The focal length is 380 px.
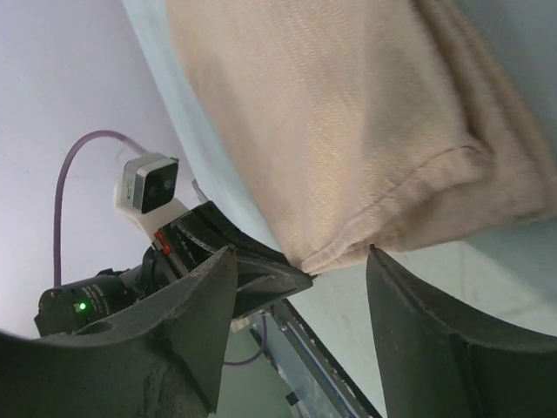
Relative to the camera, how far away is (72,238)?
81.1cm

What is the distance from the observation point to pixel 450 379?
0.206 feet

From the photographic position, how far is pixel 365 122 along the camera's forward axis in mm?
139

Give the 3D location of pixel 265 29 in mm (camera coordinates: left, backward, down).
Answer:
(7, -191, -92)

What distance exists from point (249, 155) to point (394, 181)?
0.186m

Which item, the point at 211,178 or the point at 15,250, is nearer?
the point at 211,178

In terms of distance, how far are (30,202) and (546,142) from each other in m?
0.852

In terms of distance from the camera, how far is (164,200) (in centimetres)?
34.6

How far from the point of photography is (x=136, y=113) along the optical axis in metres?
0.766

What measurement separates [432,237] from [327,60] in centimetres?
8.4

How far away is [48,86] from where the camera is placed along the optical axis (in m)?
0.683

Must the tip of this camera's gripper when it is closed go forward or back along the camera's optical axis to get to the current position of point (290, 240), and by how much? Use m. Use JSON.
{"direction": "forward", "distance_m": 0.145}

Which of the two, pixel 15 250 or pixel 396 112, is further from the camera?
pixel 15 250

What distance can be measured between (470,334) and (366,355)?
0.245 metres

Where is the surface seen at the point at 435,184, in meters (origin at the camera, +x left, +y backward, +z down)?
(-0.050, -0.116, -0.008)

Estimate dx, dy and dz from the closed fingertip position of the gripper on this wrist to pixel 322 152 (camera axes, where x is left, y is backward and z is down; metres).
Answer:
(-0.014, -0.046, -0.046)

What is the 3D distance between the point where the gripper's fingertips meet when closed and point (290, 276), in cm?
15.9

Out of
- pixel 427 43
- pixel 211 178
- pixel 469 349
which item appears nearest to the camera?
pixel 469 349

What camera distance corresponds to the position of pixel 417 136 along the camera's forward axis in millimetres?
118

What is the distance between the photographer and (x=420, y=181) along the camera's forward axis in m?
0.121

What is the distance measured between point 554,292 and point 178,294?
10.5 centimetres

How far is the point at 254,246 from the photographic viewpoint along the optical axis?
1.075 ft

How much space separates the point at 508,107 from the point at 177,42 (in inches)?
11.65

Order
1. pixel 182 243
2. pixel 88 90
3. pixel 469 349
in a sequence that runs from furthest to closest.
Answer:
1. pixel 88 90
2. pixel 182 243
3. pixel 469 349

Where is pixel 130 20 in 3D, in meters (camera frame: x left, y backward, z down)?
(0.240, -0.628, -0.308)

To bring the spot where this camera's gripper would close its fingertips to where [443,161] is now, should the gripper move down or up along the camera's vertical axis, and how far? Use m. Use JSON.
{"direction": "up", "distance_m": 0.031}

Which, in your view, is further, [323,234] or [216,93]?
[216,93]
